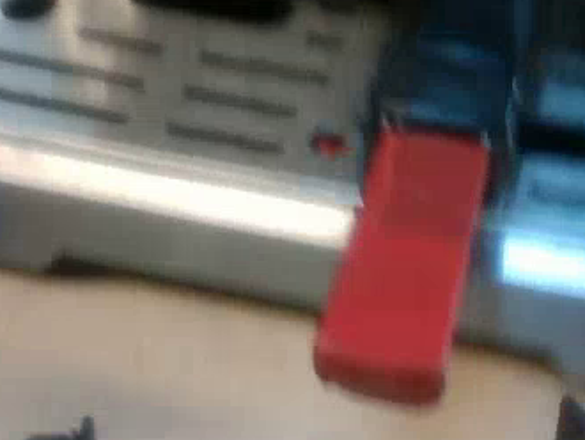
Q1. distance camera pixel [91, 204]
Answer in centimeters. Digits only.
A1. 32.2

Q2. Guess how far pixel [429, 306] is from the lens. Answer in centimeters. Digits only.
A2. 17.4

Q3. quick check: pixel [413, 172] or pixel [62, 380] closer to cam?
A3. pixel [413, 172]

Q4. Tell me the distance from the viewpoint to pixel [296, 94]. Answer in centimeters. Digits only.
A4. 33.9

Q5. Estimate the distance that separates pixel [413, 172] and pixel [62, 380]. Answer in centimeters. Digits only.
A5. 19.0

